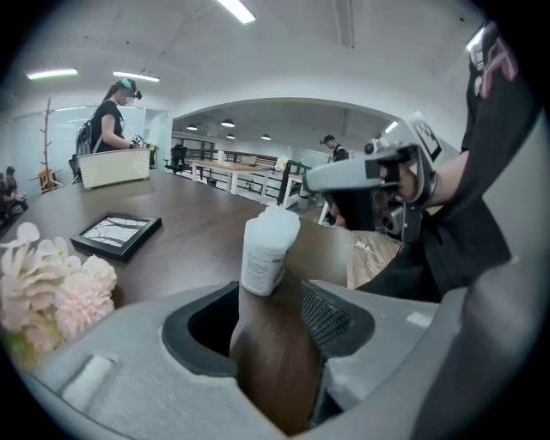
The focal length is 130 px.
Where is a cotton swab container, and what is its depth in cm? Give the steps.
Position in the image: (265, 259)
Endpoints: (243, 241), (285, 257)
Size in pixels = √((285 - 243)² + (257 - 241)²) = 45 px
True size ≈ 3.9 cm
Distance = focal length · true size / size in pixels = 130 · 3.9 / 45 = 11.3 cm
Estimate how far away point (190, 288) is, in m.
0.12
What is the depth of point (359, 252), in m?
1.80
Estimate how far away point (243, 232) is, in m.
0.25
